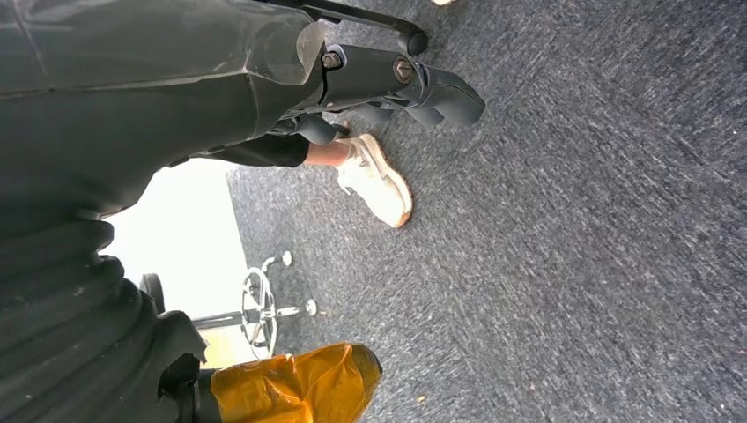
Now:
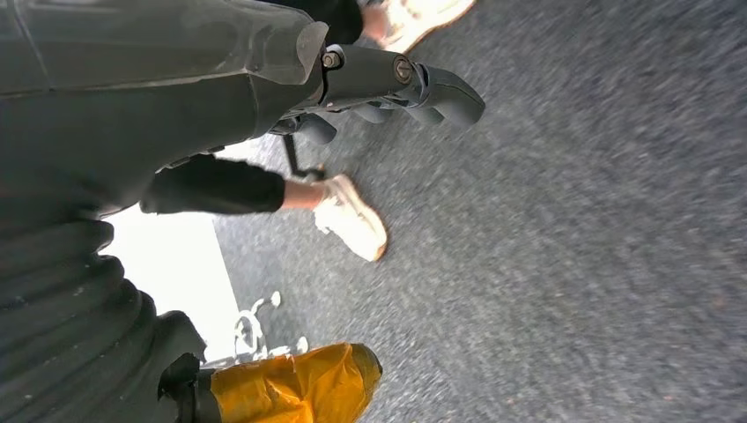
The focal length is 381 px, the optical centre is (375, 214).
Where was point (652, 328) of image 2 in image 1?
[714, 329]
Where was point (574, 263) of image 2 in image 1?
[628, 248]
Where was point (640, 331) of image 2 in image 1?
[699, 331]
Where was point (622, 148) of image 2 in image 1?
[706, 123]
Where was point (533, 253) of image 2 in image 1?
[579, 234]
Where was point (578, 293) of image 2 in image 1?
[627, 282]
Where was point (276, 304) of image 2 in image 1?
[286, 264]
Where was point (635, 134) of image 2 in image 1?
[728, 107]
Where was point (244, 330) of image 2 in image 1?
[252, 287]
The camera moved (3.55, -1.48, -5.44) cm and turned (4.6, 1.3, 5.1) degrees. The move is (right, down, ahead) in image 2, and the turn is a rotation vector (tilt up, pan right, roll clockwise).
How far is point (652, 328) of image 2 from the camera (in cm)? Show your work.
Same point in image 1: (714, 329)
Lens distortion: small
Corrected for the turn = (714, 329) rotated by (-4.6, -1.3, -5.1) degrees = (717, 330)
Disparity in x = 717 - 652 = 65 px
Pixels from centre = 717 - 375 = 342 px
Depth = (focal length * move right - pixels from centre * move ahead) / disparity = (381 * 3.55 - 342 * (-5.44)) / 65 = (1352.55 - (-1860.48)) / 65 = 3213.03 / 65 = 49.4 cm
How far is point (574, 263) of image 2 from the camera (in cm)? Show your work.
Same point in image 1: (628, 248)
Lens distortion: small
Corrected for the turn = (628, 248) rotated by (-4.6, -1.3, -5.1) degrees = (621, 256)
Disparity in x = 621 - 574 = 47 px
Pixels from centre = 621 - 375 = 246 px
Depth = (focal length * move right - pixels from centre * move ahead) / disparity = (381 * 3.55 - 246 * (-5.44)) / 47 = (1352.55 - (-1338.24)) / 47 = 2690.79 / 47 = 57.3 cm
